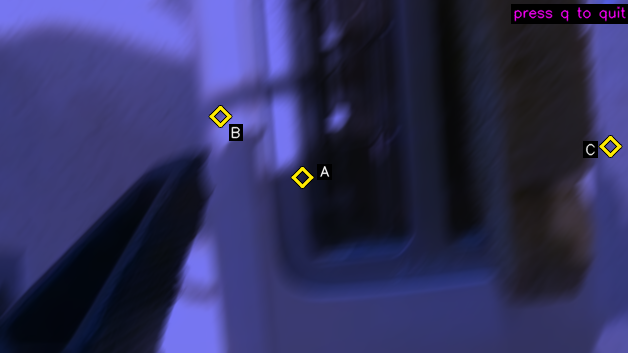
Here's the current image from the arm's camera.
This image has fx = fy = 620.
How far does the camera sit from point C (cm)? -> 37.0 centimeters.
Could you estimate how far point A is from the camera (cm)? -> 18.3 centimeters.
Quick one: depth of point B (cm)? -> 17.5 centimeters.
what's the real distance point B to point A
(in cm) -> 2.8 centimeters.
